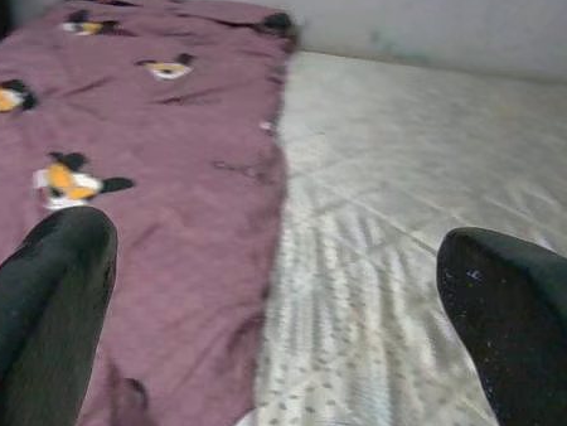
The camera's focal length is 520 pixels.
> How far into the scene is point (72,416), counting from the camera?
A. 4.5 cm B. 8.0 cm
B
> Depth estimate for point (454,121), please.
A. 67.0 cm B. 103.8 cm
B
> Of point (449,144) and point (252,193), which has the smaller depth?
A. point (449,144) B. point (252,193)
B
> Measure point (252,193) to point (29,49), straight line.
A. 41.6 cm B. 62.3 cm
B
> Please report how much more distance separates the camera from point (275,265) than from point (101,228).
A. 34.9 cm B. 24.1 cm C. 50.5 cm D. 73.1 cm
C
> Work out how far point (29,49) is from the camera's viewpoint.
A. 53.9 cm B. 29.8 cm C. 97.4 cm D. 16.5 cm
C
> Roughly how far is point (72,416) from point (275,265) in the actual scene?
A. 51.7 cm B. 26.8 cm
A
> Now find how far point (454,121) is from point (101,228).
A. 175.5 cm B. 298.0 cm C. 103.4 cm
C
